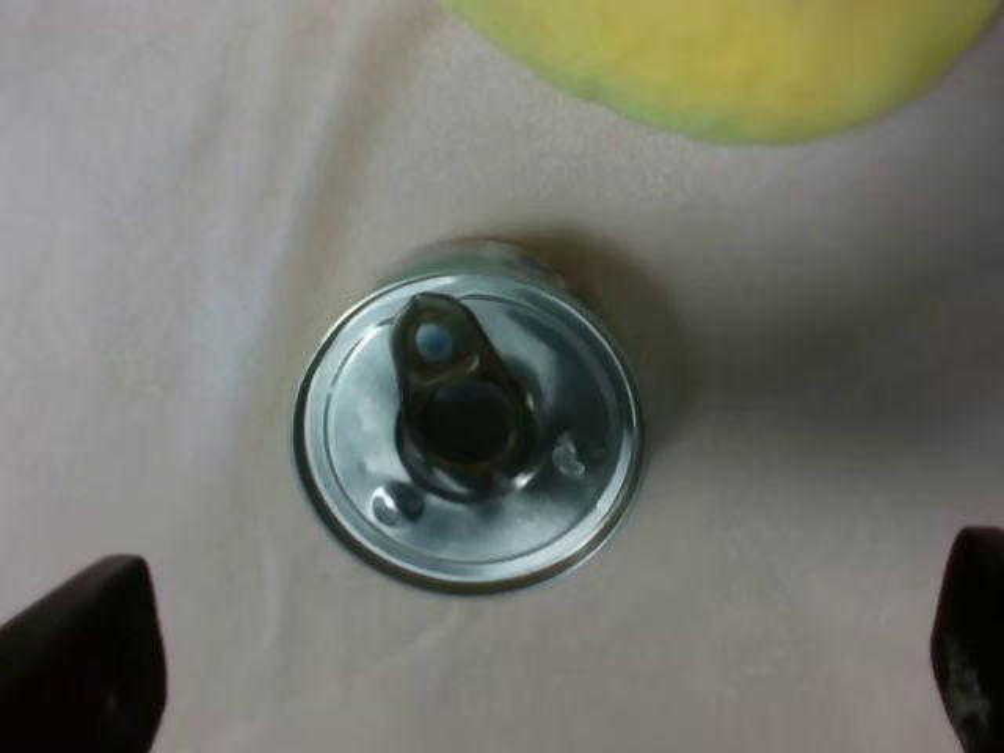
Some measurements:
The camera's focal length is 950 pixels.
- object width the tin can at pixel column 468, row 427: 64 millimeters
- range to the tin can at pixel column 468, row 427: 169 millimeters
